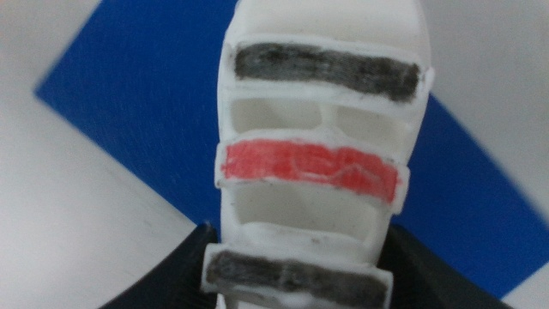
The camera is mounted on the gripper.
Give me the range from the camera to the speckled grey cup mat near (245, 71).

I can't see the speckled grey cup mat here.

